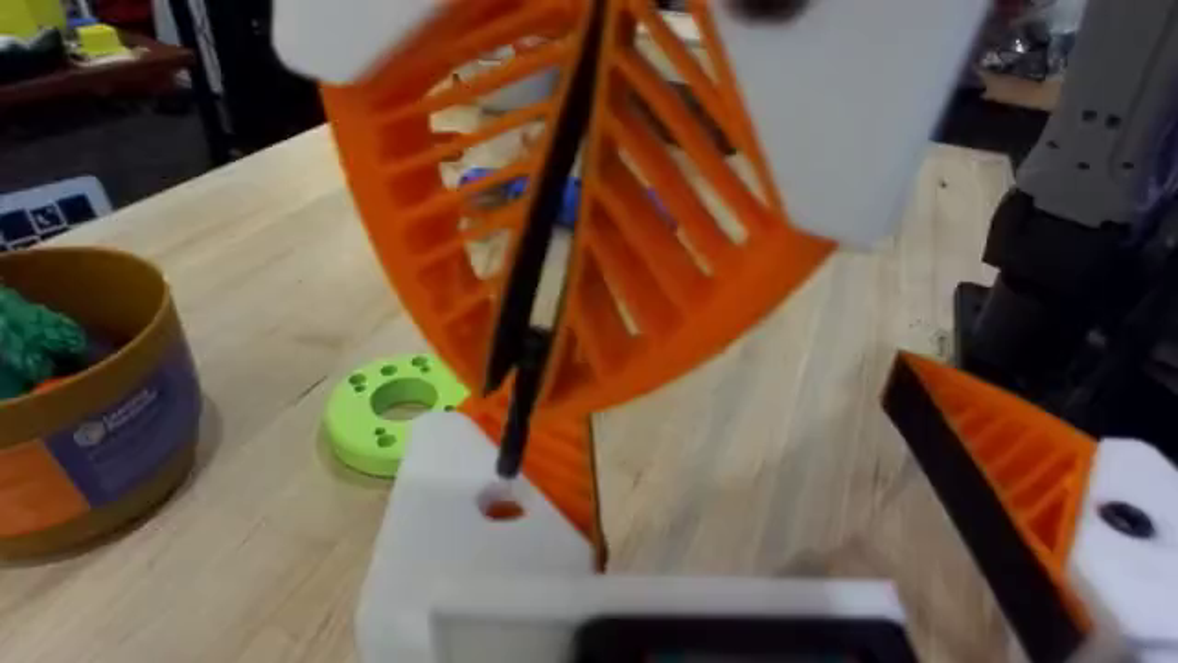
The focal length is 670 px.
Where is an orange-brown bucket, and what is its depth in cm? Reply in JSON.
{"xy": [96, 433], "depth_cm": 29.1}
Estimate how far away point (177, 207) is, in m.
0.613
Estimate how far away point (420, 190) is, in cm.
12.6
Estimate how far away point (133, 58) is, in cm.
135.5
